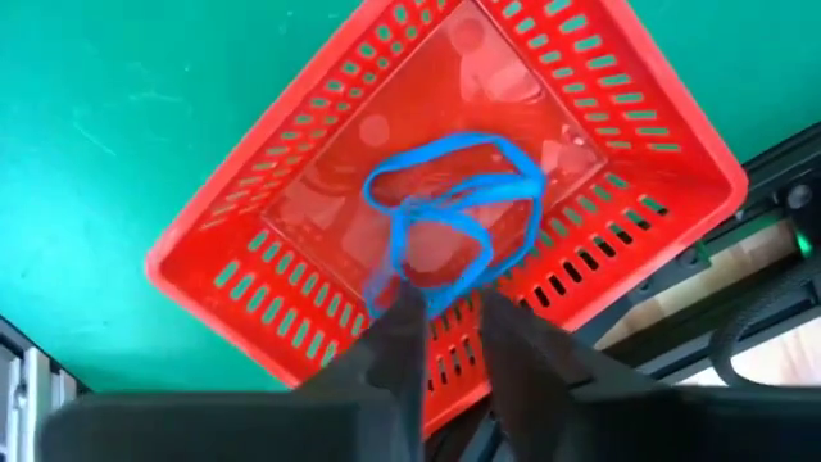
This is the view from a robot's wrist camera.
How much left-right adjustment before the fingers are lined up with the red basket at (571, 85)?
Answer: right 4.5 cm
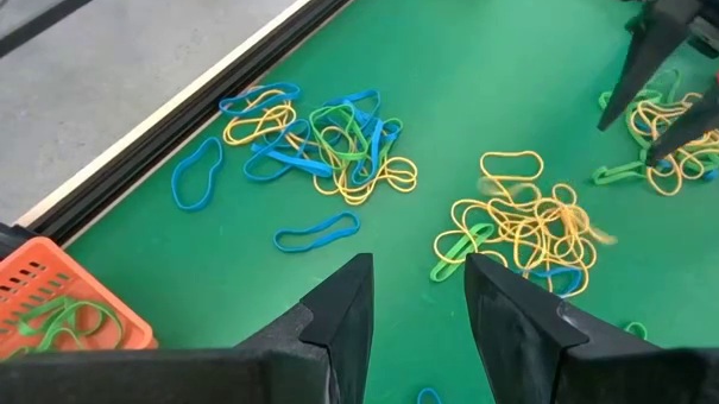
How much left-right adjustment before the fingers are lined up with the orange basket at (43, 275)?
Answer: left 25.8 cm
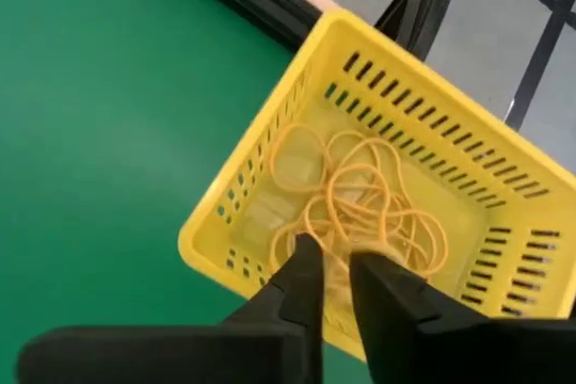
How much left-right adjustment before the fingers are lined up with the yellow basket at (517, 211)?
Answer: right 10.3 cm
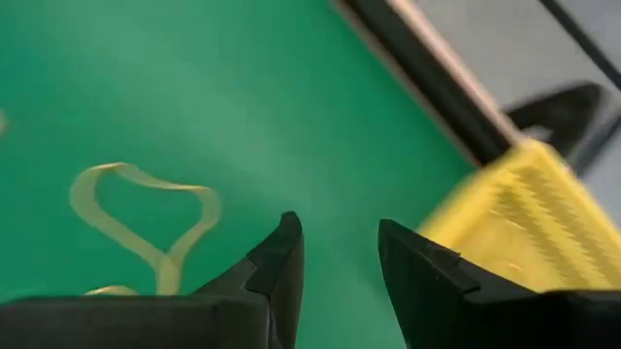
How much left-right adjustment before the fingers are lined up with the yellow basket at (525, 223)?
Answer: right 13.5 cm
